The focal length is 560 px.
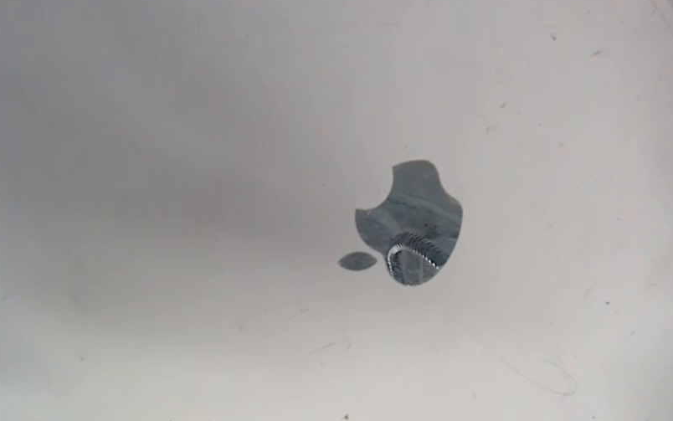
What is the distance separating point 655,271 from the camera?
19.7cm

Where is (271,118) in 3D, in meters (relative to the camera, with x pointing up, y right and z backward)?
(0.022, -0.018, -0.159)

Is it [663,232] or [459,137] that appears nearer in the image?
[459,137]

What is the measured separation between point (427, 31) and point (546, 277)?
8.0cm

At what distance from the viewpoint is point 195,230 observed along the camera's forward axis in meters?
0.152

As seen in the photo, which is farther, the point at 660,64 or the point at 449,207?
the point at 660,64

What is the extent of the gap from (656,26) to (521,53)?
54mm

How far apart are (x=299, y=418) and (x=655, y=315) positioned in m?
0.132

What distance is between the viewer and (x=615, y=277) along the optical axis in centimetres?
19.2

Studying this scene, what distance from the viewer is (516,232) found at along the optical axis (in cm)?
18.0

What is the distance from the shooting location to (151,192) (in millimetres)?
149

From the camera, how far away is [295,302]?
0.521 feet

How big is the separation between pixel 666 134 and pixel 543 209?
0.055 meters

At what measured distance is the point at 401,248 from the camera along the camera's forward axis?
0.168m

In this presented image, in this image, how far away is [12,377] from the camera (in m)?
0.140

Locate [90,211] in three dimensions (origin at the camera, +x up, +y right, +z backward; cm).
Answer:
(-0.1, -6.2, -14.4)

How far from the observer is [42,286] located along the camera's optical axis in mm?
142

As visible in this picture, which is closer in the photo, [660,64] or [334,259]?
[334,259]

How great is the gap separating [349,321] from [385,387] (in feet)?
0.075

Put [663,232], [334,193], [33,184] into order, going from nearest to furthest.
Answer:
[33,184] → [334,193] → [663,232]

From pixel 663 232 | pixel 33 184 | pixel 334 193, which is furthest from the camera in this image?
pixel 663 232

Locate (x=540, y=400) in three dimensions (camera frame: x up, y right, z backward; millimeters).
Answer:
(-60, 68, -182)

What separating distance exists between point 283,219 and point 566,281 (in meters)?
0.096
